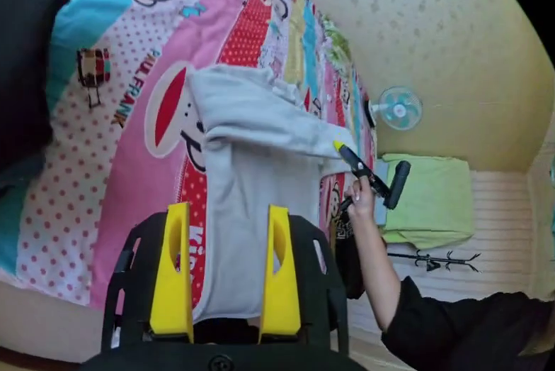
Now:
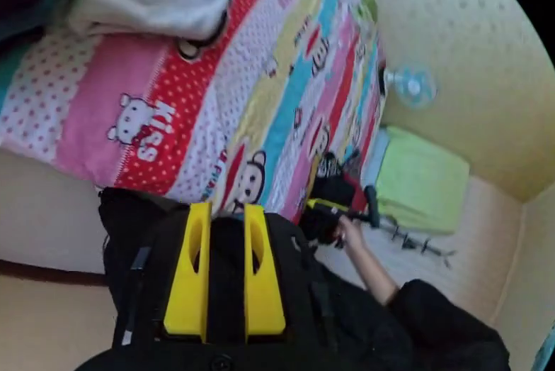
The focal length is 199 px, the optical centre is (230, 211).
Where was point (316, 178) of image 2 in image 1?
[336, 241]
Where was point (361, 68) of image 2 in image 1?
[349, 112]
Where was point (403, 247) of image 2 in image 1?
[428, 268]
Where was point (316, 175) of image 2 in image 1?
[336, 239]
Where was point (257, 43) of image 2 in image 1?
hidden
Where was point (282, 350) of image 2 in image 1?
on the gripper
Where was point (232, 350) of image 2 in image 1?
on the gripper
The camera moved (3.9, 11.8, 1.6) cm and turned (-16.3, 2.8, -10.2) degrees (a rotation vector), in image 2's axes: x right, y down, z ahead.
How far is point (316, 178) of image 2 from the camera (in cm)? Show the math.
In image 1: (336, 241)
Lens distortion: too large to triangulate
Estimated depth ≈ 78.1 cm
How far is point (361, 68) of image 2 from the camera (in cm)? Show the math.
In image 1: (349, 112)
Lens distortion: too large to triangulate
Estimated depth ≈ 85.9 cm
